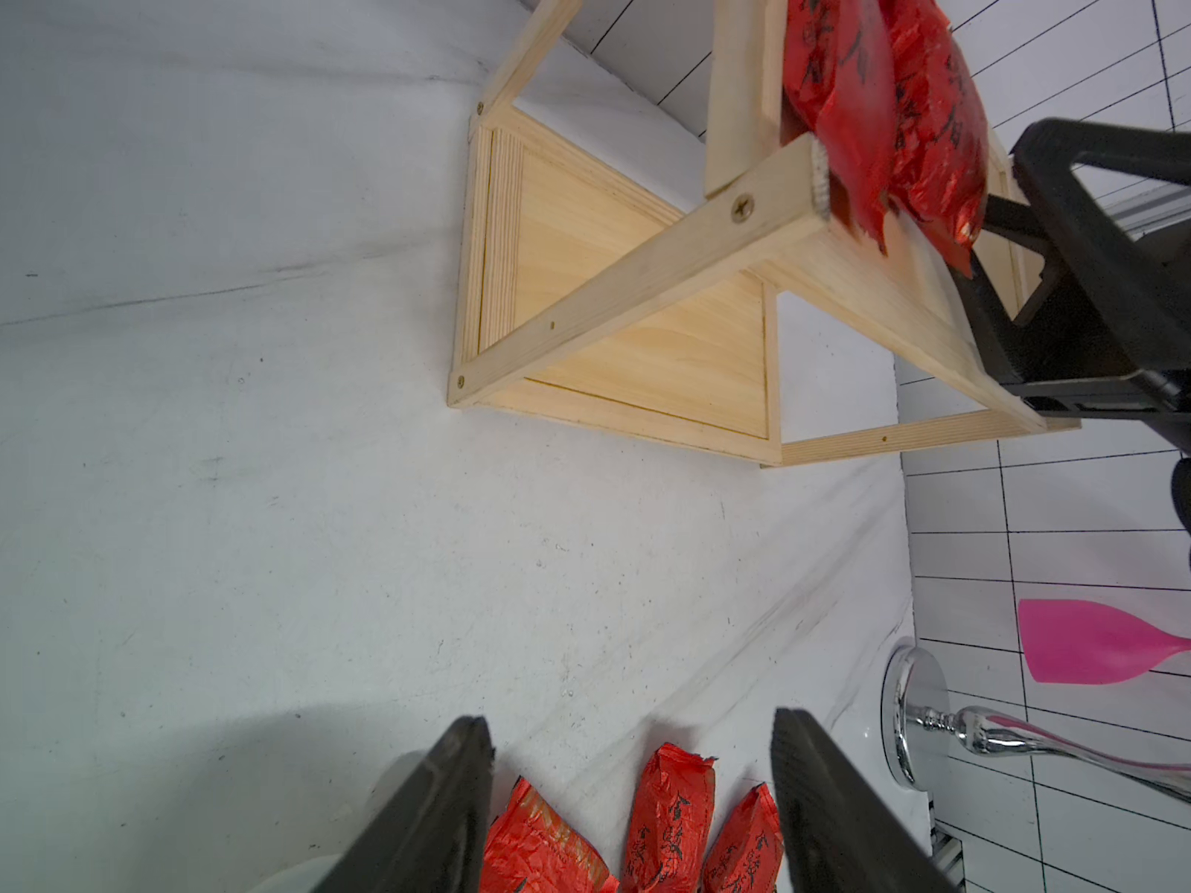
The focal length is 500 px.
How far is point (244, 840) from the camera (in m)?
0.21
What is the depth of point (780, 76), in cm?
13.4
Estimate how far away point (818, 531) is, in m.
0.54
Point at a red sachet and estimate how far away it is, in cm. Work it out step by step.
Position in the image: (671, 820)
Edges: (631, 815), (709, 828)
Apparent size = sqrt((709 - 631)^2 + (828 - 815)^2) = 79 px
Actual size: about 5.2 cm
Depth = focal length * actual size / apparent size = 500 * 5.2 / 79 = 32.9 cm
